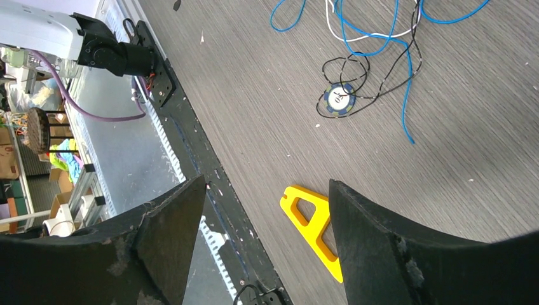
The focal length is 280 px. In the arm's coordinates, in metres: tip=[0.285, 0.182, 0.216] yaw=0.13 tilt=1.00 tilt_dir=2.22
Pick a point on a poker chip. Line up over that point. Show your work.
Poker chip: pixel (339, 101)
Where the gripper would land: (378, 159)
Gap right in the picture: about -0.046 m
Gap up in the picture: about 0.069 m
Picture right, in the arm's axes = (cos(yaw), sin(yaw)) = (cos(0.13), sin(0.13)) = (0.992, 0.130)
Picture up, in the arm's axes = (-sin(yaw), cos(yaw)) = (-0.130, 0.992)
Move = gap right * picture right + gap up * picture up = -0.046 * (0.992, 0.130) + 0.069 * (-0.130, 0.992) = (-0.055, 0.062) m
New position = tip + move = (0.285, 0.182) + (-0.055, 0.062) = (0.230, 0.244) m
Length of the move = sqrt((-0.055)^2 + 0.062^2) = 0.083 m
Lined up already (within 0.02 m)? 0.083 >= 0.02, so no
